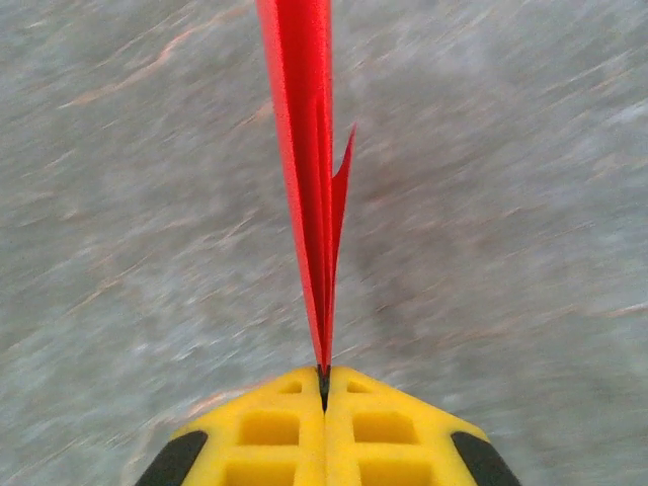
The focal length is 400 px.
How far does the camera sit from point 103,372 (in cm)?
23.0

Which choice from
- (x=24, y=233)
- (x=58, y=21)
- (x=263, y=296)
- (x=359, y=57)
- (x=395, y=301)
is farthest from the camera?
(x=58, y=21)

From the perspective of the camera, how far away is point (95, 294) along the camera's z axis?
249mm

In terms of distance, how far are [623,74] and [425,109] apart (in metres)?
0.099

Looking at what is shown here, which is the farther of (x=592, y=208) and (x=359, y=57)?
(x=359, y=57)

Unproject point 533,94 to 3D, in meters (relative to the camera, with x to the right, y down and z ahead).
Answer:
(0.110, -0.078, 0.211)

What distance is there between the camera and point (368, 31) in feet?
0.836

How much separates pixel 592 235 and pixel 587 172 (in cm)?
3.2

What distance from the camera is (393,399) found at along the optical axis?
0.244 ft

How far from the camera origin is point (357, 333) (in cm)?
19.7

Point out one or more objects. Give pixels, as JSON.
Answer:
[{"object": "folded layers", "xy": [304, 152]}]

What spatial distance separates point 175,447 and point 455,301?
0.154 m

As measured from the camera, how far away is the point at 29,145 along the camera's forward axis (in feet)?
1.027

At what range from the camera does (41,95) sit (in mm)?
330

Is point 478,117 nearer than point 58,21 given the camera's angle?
Yes

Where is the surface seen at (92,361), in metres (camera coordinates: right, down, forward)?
(-0.141, 0.073, 0.234)

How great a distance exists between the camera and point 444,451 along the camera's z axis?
5.9cm

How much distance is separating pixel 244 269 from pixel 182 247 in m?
0.046
